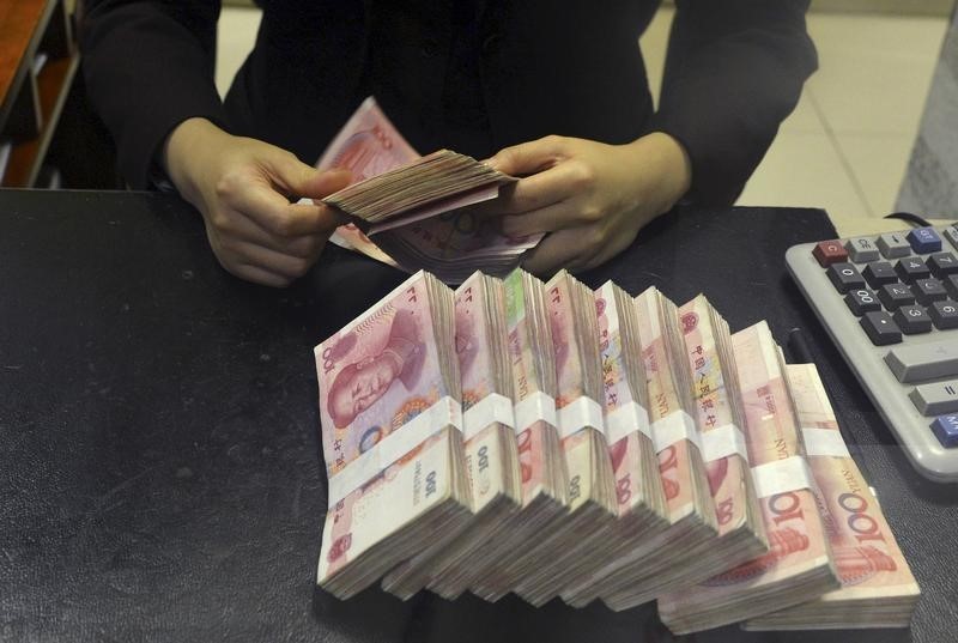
(1) How far off is the spot at 559,189 from whoever took this picture?
1) 25.5 cm
2) 40.5 cm
3) 102.9 cm
4) 64.6 cm
Solution: 3
(2) distance camera the spot at 402,325
1) 45.5 cm
2) 89.6 cm
Solution: 2
(3) How far does the camera sit from the paper band around bundle at 395,447?
1) 83.5 cm
2) 56.5 cm
Solution: 1
(4) The spot at 317,430 — depth?
1) 157.7 cm
2) 90.5 cm
Solution: 2
(5) Give the depth of the spot at 939,534 relative to the camera.
1) 175.3 cm
2) 87.3 cm
Solution: 2
(6) How far apart are the paper band around bundle at 395,447 and the spot at 559,189 in real space, point to point?
1) 26.7 cm
2) 15.3 cm
Solution: 1
